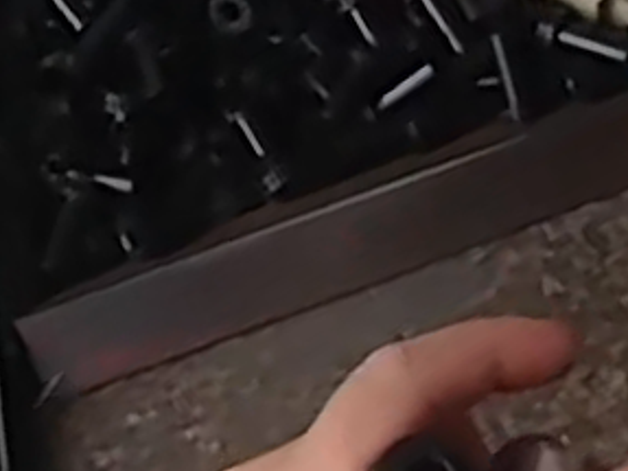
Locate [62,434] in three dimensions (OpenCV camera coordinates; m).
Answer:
(-0.095, 0.075, 0.497)

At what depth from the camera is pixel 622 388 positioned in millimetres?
486

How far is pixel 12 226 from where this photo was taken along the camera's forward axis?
0.510 metres

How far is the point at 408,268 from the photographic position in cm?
51.9

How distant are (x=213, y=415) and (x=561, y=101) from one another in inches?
7.31

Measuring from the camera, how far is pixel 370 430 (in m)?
0.232

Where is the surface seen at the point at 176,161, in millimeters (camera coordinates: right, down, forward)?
(-55, -30, 533)

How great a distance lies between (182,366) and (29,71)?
0.133 metres

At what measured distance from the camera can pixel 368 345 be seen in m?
0.507

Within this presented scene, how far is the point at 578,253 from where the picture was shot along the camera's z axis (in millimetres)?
514

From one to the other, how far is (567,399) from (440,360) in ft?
0.841

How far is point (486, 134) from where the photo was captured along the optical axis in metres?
0.523

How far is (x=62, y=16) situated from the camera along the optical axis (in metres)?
0.536

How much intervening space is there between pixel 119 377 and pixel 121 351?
0.43 inches

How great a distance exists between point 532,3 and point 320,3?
0.086 meters

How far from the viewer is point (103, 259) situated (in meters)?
0.511

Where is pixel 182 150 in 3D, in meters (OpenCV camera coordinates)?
(-0.053, -0.034, 0.535)

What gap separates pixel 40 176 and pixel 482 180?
174mm
